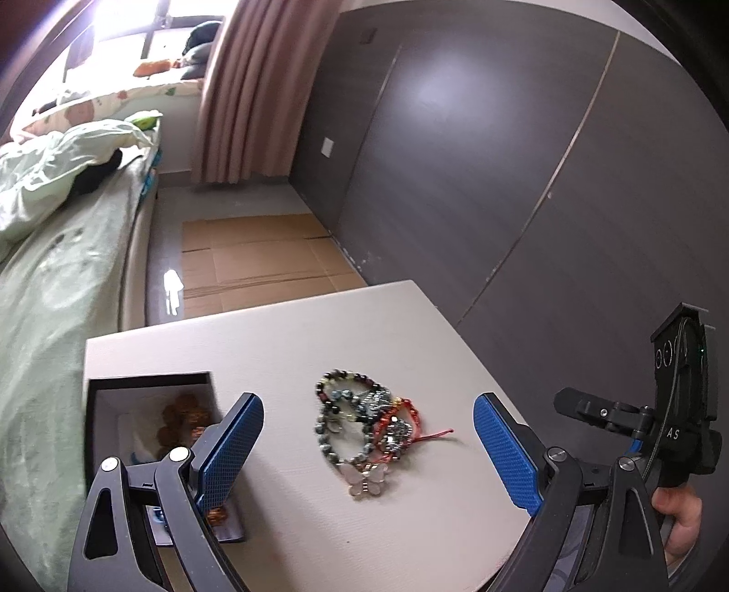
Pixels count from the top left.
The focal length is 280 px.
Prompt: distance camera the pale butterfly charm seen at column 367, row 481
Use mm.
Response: 198 mm

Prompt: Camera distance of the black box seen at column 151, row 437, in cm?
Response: 14.1 cm

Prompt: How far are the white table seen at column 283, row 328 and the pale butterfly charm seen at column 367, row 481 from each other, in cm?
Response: 17.0 cm

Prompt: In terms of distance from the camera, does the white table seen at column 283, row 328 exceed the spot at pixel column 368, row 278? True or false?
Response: false

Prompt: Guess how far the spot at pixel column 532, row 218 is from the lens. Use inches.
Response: 20.9 in

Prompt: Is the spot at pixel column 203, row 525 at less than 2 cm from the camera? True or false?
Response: false

